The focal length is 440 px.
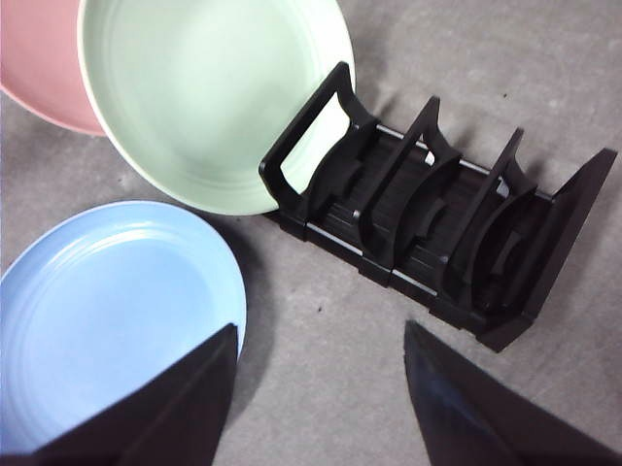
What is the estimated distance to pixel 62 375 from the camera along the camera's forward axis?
30.8 centimetres

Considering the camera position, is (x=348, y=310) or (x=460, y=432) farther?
(x=348, y=310)

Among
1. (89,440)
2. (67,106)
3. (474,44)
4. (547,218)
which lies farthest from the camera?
(474,44)

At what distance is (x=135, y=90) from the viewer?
0.895 feet

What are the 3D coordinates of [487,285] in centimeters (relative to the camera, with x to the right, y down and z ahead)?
(11.3, 3.7, 29.6)

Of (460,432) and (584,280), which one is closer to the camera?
(460,432)

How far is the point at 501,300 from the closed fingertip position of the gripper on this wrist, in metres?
0.19

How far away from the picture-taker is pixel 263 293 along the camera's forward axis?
1.072ft

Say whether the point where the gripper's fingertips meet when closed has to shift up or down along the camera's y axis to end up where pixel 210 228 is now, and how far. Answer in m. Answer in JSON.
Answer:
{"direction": "up", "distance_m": 0.032}

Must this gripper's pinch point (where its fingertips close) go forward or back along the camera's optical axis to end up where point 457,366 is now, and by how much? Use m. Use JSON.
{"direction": "back", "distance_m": 0.030}

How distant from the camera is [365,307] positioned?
31.2 centimetres

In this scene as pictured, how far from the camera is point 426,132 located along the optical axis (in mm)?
304

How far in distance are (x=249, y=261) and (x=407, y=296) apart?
123 mm

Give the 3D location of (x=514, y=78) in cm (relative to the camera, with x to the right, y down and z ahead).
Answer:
(16.8, -13.2, 37.9)

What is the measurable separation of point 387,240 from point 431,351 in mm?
204

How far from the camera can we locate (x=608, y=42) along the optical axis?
1.255 feet

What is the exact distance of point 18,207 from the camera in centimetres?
39.0

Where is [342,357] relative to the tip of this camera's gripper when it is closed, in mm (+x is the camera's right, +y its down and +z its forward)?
(15, 57, 176)

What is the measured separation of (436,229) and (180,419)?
10.50 inches

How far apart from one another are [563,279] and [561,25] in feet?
0.80

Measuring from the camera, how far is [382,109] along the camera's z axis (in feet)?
1.26

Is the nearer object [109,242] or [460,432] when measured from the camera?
[460,432]

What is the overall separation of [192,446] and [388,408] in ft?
0.71

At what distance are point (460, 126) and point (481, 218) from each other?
0.10 metres

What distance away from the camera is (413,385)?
108 mm

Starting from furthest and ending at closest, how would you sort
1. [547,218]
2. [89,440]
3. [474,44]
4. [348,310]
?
[474,44] > [348,310] > [547,218] > [89,440]

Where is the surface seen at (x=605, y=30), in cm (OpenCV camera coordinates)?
(25.5, -17.9, 38.9)
